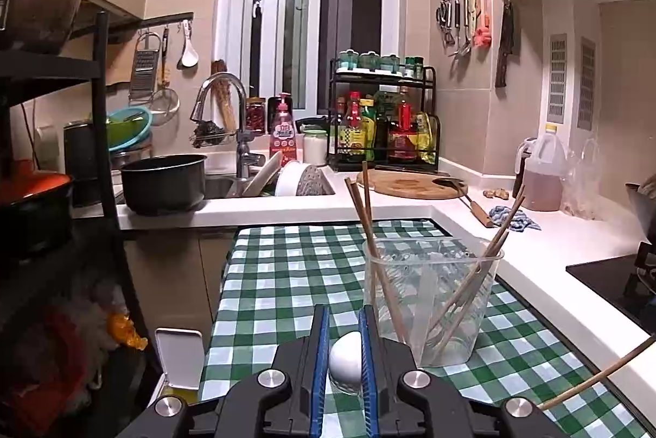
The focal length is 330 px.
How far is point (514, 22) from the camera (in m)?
0.799
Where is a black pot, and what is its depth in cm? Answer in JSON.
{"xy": [161, 184], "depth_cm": 64.3}
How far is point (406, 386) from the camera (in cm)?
7.2
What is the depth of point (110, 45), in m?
0.963
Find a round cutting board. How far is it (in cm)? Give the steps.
Position in the image: (400, 184)
Edge pixels: (369, 181), (455, 190)
Size in pixels = √((455 − 369)² + (190 − 181)²) = 86 px
Real size ≈ 25.4 cm
Depth = focal length × real size / size in pixels = 330 × 25.4 / 86 = 97.5 cm
